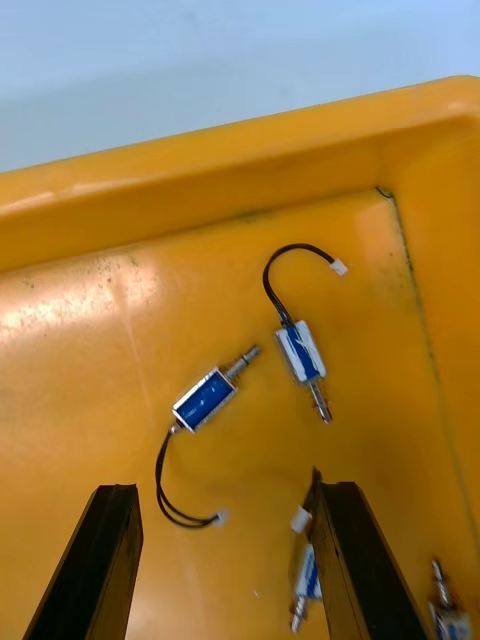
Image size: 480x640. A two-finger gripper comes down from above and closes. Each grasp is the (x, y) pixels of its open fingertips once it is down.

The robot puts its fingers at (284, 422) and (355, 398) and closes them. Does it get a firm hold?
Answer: No

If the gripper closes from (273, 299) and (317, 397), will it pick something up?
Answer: No

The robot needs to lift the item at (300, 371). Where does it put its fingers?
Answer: [[262, 365], [328, 332]]

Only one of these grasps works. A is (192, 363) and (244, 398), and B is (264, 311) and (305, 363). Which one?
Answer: A

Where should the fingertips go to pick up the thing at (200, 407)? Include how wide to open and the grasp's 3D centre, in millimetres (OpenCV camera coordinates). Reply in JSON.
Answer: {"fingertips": [[194, 355], [246, 408]], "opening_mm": 38, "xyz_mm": [-5, 36, 200]}

